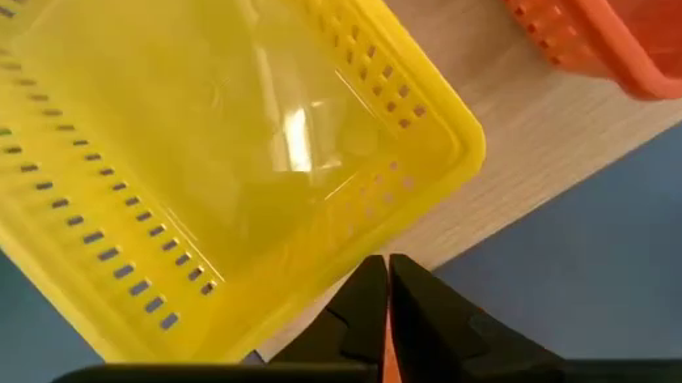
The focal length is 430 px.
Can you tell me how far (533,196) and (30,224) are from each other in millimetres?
163

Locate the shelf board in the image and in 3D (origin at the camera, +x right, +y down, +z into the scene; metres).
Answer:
(512, 143), at (0.064, -0.018, 0.158)

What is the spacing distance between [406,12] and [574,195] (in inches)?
4.63

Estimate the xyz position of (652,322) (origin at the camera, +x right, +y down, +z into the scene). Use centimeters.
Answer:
(15.4, 6.5, 20.2)

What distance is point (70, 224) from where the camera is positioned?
129 millimetres

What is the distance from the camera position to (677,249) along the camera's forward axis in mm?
198

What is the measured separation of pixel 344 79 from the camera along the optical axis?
152 mm

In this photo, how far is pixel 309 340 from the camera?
0.209ft

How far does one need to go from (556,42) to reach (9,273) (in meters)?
0.270

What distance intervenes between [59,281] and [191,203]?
0.191ft

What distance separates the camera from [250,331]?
109 mm

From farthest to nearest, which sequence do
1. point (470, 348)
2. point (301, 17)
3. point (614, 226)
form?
point (614, 226) > point (301, 17) > point (470, 348)

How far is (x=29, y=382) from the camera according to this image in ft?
0.748

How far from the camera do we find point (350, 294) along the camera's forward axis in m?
0.080

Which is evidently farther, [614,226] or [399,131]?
[614,226]

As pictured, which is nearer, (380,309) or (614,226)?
(380,309)

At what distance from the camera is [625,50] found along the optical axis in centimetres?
9.4

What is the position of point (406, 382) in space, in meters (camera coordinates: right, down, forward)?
(0.013, 0.039, 0.084)
